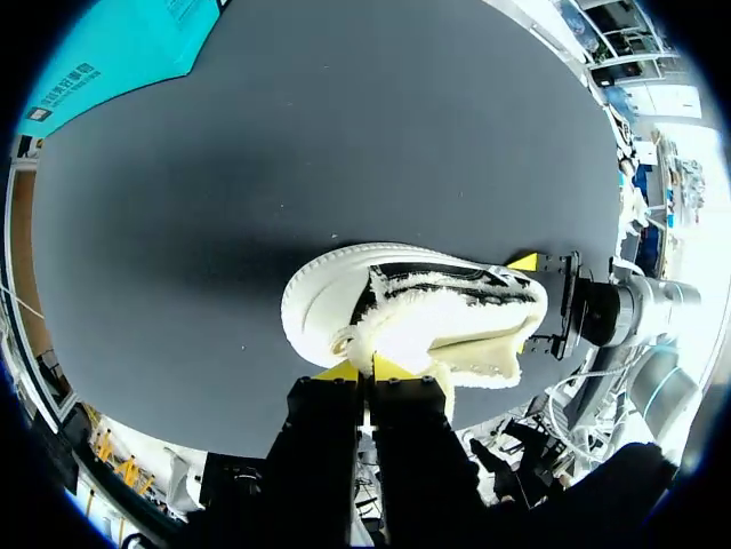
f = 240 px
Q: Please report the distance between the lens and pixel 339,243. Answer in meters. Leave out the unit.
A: 0.193
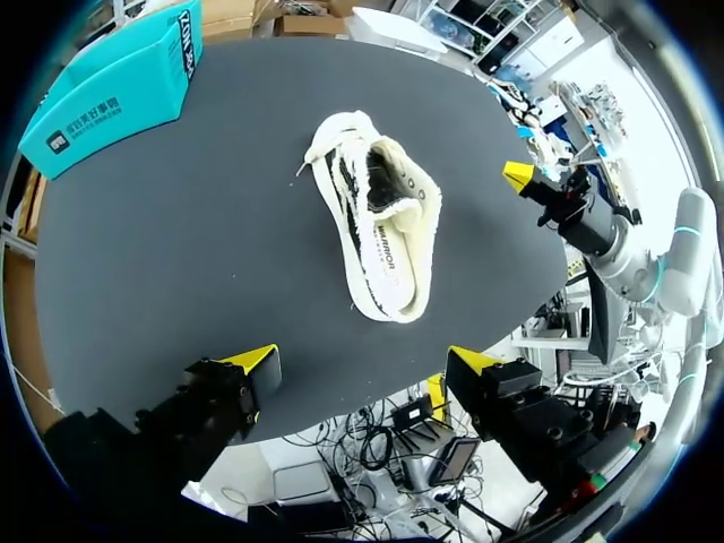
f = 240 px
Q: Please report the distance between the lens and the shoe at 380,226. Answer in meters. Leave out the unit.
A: 0.270
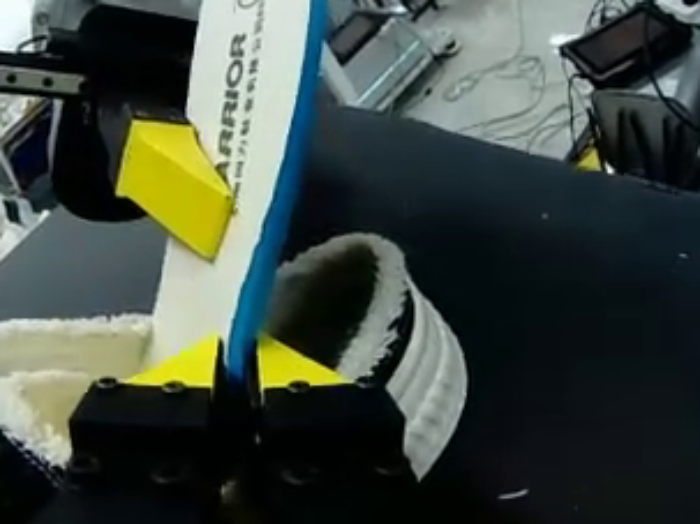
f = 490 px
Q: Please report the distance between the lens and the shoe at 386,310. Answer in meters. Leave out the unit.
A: 0.132
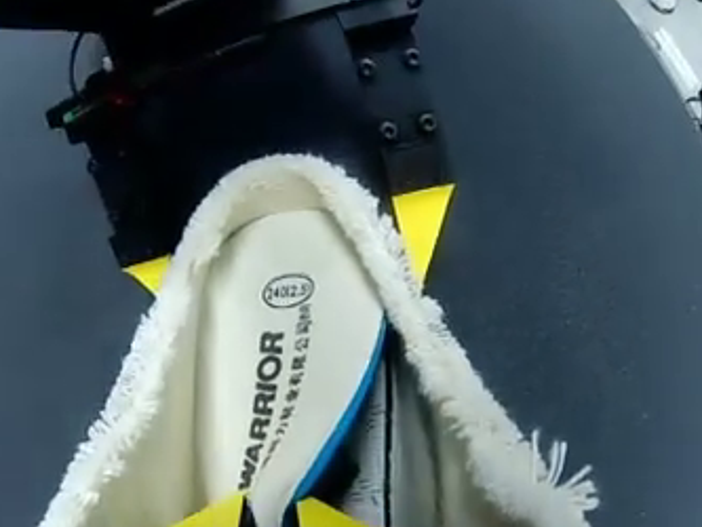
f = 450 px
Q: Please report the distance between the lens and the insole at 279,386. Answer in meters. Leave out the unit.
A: 0.107
